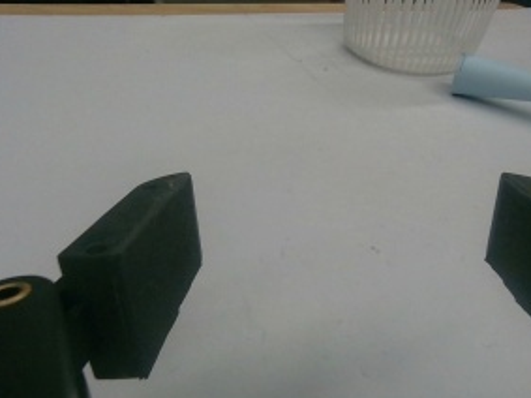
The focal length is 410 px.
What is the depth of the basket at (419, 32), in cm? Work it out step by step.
Physical span ~ 11.6 cm
Edges: (344, 37), (481, 37)
Apparent span = 481 - 344 = 137 px
Depth = focal length * physical span / apparent span = 410 * 11.6 / 137 = 34.7 cm
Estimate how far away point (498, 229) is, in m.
0.10
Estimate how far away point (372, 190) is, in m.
0.22
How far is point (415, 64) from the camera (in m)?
0.34
